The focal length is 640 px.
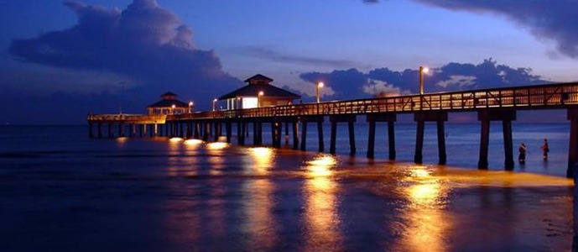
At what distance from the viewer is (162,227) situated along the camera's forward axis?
1480 cm

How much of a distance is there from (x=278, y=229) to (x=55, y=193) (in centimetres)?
1050

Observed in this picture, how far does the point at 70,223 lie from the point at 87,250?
10.4 feet

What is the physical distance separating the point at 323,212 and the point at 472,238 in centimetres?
464

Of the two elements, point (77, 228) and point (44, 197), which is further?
point (44, 197)

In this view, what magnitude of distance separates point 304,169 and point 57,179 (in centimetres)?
1133

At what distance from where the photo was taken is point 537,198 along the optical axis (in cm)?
1908

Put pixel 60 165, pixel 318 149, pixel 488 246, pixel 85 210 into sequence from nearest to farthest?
pixel 488 246 < pixel 85 210 < pixel 60 165 < pixel 318 149

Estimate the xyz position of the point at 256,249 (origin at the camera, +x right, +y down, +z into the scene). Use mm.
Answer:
(-637, 2408, 12375)

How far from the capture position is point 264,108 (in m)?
55.5

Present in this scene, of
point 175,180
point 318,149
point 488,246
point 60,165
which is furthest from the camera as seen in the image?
point 318,149

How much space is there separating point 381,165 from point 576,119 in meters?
11.8

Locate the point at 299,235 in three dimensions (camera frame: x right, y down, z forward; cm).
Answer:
(22, 236, 1369)

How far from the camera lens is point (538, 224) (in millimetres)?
14688

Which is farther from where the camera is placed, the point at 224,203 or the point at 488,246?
the point at 224,203

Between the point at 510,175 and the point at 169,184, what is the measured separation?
46.2 feet

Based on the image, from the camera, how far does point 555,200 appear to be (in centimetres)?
1853

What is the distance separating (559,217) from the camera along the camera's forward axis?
50.8 ft

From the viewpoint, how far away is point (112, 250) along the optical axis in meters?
12.4

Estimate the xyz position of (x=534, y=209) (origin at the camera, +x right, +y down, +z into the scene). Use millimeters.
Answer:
(6521, 2215, 16875)

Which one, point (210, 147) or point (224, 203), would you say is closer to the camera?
point (224, 203)

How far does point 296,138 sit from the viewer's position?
5491 cm

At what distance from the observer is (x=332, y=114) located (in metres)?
44.2
